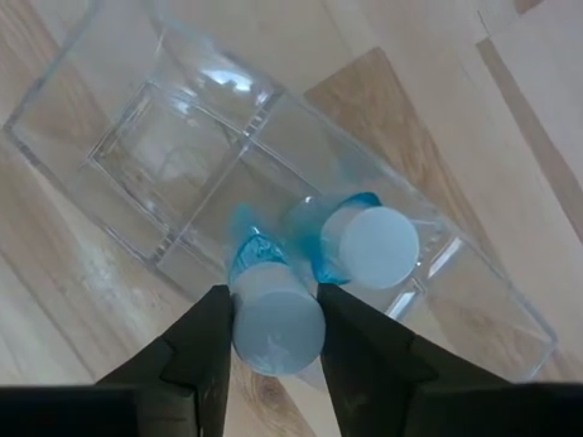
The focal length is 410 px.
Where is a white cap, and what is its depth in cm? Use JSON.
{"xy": [278, 336], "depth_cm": 9.3}
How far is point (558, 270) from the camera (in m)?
0.222
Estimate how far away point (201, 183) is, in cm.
20.2
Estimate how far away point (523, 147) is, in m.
0.215
